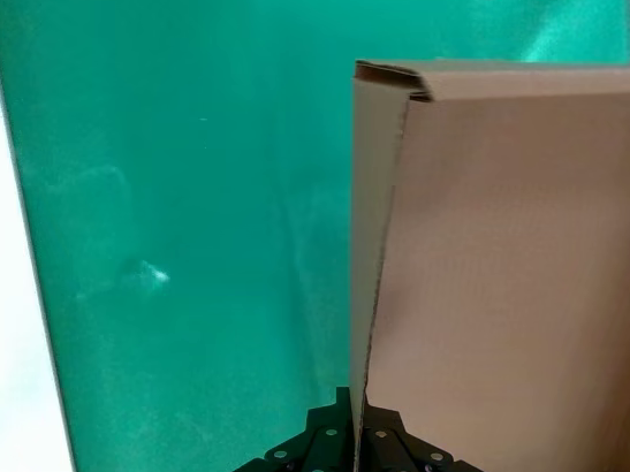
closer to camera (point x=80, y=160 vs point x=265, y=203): Point x=80, y=160
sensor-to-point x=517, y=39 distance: 16.3 in
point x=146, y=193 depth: 9.5 in
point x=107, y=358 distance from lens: 9.1 in
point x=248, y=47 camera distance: 10.6 in
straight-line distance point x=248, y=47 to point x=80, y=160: 4.5 in
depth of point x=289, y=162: 11.3 in
